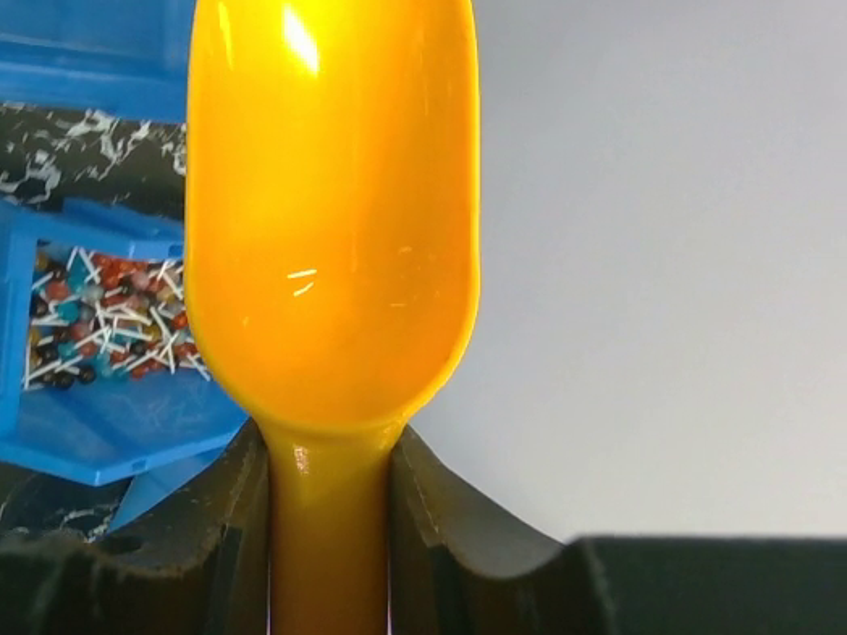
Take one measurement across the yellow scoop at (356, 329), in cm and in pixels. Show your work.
Physical size ≈ 5.1 cm
Opposite edges: (193, 329), (471, 329)
Size in the image = 471 − 193 = 278 px
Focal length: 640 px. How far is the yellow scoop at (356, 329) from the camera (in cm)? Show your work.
Distance = focal length × physical size / size in the image = 640 × 5.1 / 278 = 11.7 cm
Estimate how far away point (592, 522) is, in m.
0.583
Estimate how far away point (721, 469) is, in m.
0.495
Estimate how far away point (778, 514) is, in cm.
47.8
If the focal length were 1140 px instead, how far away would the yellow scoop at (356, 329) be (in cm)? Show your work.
Distance = focal length × physical size / size in the image = 1140 × 5.1 / 278 = 20.9 cm
